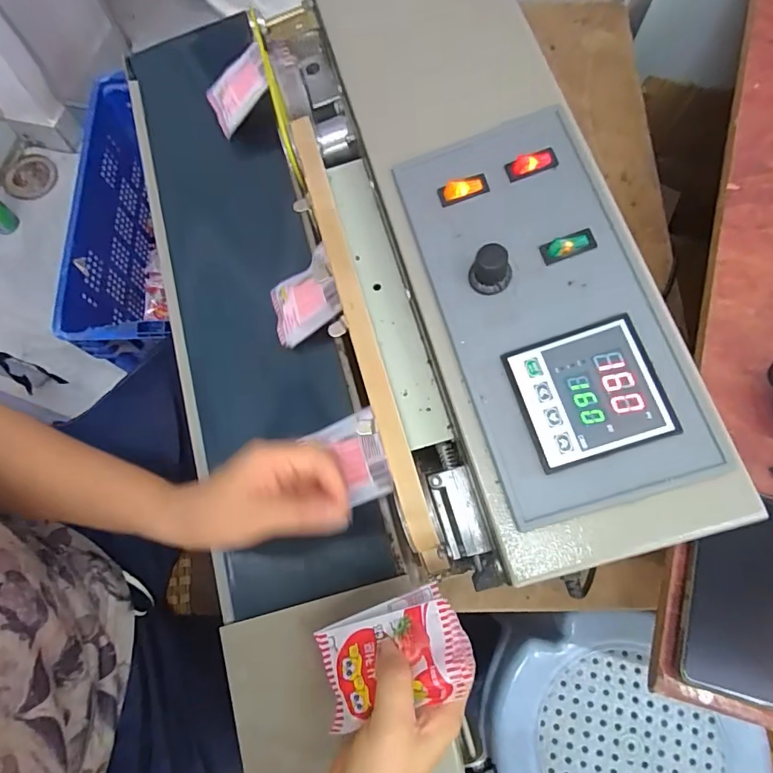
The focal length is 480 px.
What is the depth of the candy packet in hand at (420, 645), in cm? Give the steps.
Opposite edges: (327, 678), (468, 637)
Physical size ~ 9.5 cm
Apparent size = sqrt((468 - 327)**2 + (678 - 637)**2) = 147 px
Depth = focal length * physical size / apparent size = 480 * 9.5 / 147 = 31.0 cm
